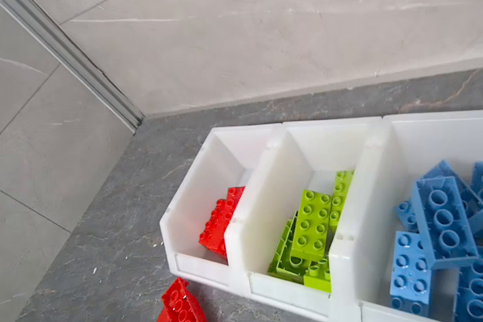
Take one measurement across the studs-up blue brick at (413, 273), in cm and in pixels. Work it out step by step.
Actual size ≈ 3.1 cm
Edge pixels: (392, 272), (432, 275)
Size in pixels = √((432 − 392)² + (275 − 272)²) = 40 px
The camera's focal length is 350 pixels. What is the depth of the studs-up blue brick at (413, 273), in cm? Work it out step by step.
Depth = focal length × actual size / size in pixels = 350 × 3.1 / 40 = 27.1 cm
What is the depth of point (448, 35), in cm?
44.2
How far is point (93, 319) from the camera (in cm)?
51.4
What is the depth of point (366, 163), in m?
0.32
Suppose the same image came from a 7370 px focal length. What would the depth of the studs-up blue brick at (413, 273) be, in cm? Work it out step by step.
Depth = focal length × actual size / size in pixels = 7370 × 3.1 / 40 = 571.2 cm
